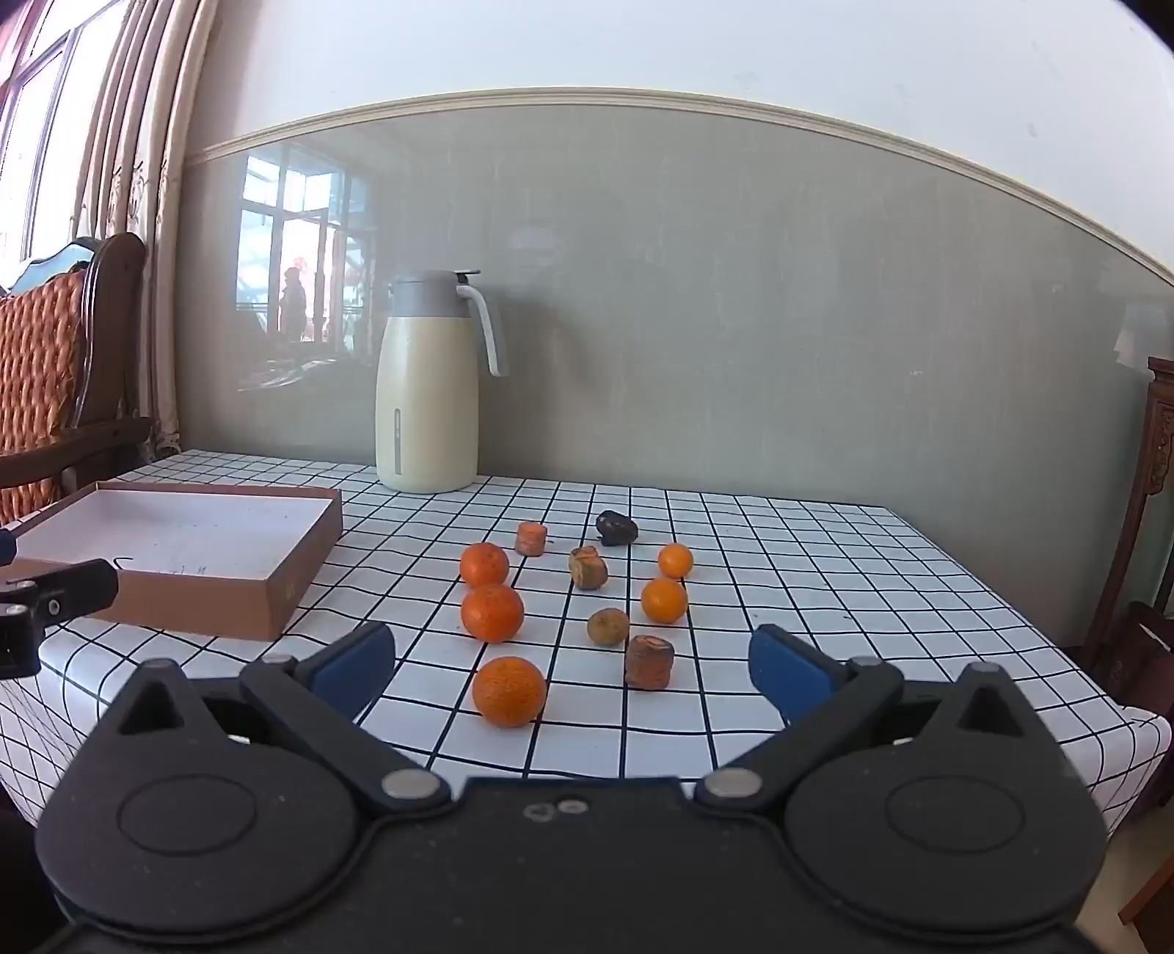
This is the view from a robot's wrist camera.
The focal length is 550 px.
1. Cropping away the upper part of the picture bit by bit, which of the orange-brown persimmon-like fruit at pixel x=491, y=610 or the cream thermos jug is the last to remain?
the orange-brown persimmon-like fruit
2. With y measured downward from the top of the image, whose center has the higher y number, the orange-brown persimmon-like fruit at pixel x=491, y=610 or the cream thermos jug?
the orange-brown persimmon-like fruit
